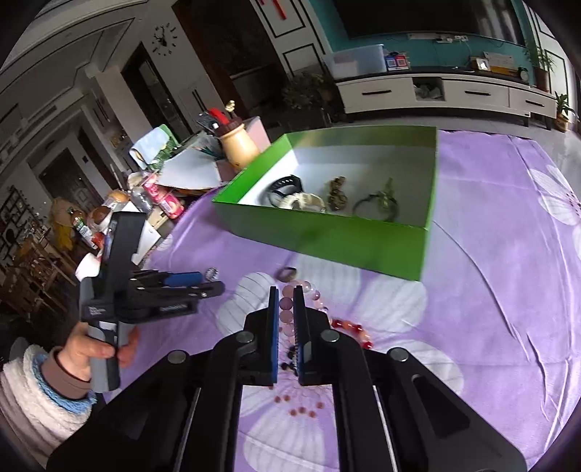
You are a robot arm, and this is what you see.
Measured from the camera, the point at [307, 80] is 1.58 m away.
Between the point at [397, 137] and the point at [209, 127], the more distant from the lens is the point at [209, 127].
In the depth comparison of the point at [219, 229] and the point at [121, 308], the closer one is the point at [121, 308].
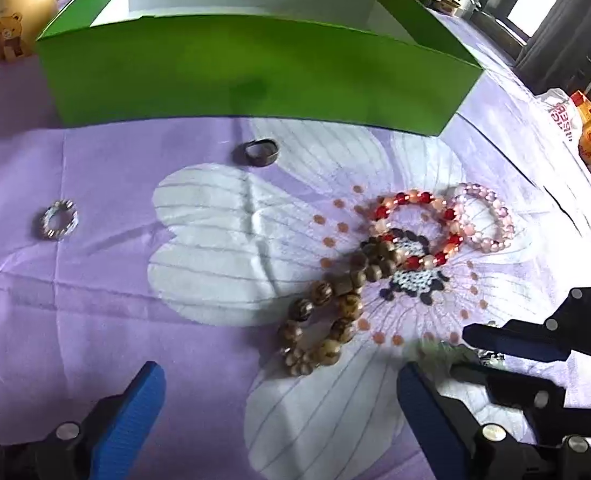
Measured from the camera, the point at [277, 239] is 0.17 m away.
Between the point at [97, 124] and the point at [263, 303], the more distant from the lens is the point at [97, 124].
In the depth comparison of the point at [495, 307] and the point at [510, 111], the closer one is the point at [495, 307].
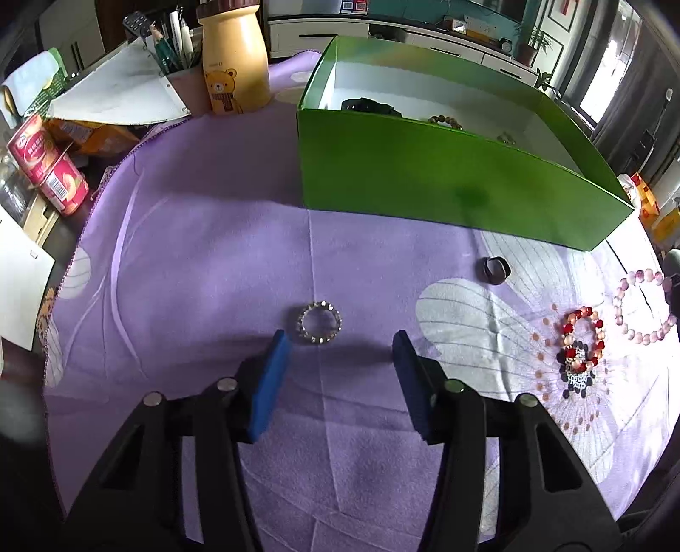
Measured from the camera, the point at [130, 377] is 0.11 m away.
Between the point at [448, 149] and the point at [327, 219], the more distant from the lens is the point at [327, 219].
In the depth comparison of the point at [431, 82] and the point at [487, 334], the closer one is the point at [487, 334].
